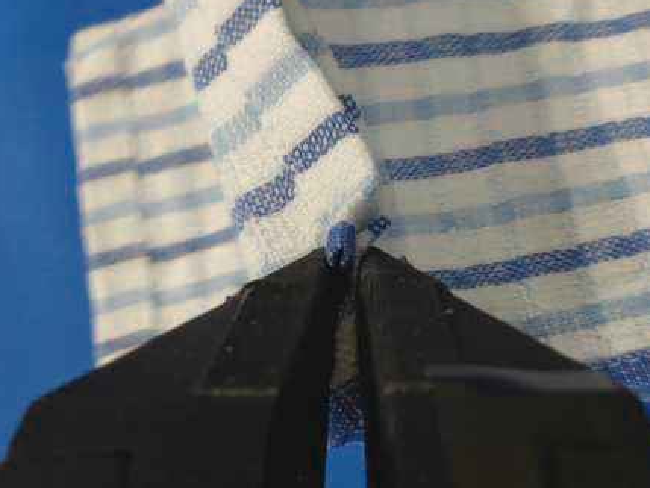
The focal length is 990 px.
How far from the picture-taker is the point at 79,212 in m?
0.29

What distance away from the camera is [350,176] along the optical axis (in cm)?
17.5

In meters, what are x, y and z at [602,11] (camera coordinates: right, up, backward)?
(0.072, 0.060, -0.254)

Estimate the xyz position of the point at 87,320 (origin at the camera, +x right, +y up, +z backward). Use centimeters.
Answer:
(-6.8, -2.2, -28.2)

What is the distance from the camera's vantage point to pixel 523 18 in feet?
0.84

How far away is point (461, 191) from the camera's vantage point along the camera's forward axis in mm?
240

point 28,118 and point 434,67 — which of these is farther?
point 28,118

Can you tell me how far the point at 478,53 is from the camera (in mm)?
251

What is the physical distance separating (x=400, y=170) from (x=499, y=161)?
2.5 cm

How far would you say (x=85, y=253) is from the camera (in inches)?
11.37

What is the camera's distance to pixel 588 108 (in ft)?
0.81

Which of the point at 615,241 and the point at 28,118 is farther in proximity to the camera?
the point at 28,118

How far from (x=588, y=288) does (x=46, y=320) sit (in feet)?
0.50

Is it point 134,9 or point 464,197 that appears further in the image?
point 134,9

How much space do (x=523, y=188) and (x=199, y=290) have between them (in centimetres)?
9.1

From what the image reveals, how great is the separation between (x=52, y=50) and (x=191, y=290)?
0.10 metres

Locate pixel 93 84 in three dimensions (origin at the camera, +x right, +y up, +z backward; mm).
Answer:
(-67, 47, -289)

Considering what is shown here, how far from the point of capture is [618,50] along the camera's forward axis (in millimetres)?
250

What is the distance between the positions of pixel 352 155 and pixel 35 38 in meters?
0.18

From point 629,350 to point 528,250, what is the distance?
3.3cm

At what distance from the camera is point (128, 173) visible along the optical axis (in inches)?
11.10
